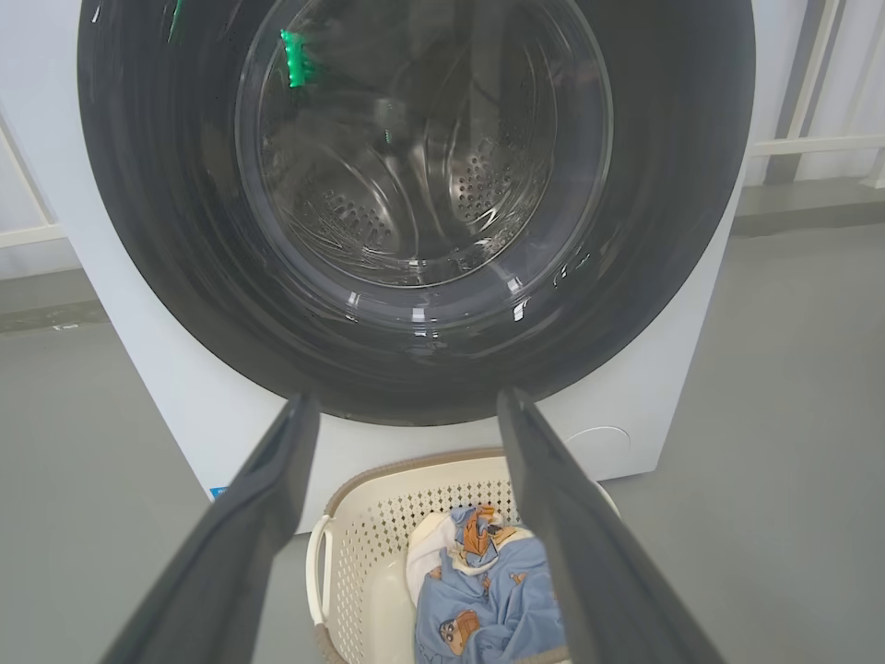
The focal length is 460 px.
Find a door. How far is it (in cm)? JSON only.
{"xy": [660, 276], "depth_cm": 38.8}
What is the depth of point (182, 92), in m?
0.302
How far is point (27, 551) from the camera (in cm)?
60.6
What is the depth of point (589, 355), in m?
0.426
